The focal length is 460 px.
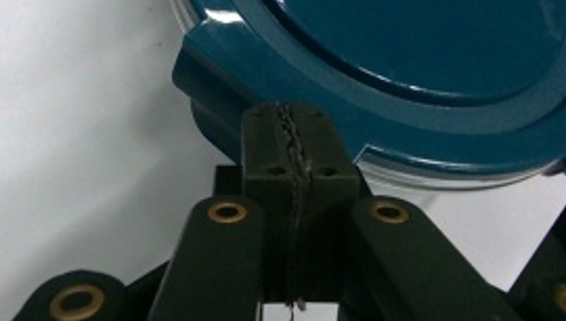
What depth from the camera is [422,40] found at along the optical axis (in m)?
0.112

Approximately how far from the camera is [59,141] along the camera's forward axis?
5.93 inches

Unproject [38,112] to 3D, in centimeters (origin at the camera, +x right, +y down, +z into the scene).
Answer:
(-8.7, -1.7, 15.2)

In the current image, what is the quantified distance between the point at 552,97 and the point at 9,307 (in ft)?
0.521

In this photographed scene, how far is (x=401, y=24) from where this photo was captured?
0.113 m

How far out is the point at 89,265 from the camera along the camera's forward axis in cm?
13.9

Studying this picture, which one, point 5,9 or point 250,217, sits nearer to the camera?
point 250,217

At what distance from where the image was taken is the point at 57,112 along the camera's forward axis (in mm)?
154

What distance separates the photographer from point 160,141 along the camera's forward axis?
161 mm

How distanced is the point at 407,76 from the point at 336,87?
0.017m

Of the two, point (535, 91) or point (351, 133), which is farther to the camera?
point (535, 91)

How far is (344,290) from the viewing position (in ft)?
0.258

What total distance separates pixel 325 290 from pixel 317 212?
0.56 inches

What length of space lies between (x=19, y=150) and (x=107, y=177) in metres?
0.031

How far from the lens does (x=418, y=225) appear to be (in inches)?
2.85

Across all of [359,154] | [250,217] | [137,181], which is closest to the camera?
[250,217]

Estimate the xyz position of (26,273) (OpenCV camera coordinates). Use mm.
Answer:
(-78, 34, 133)

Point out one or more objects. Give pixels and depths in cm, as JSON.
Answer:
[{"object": "blue lid", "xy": [411, 1], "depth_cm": 12.0}]
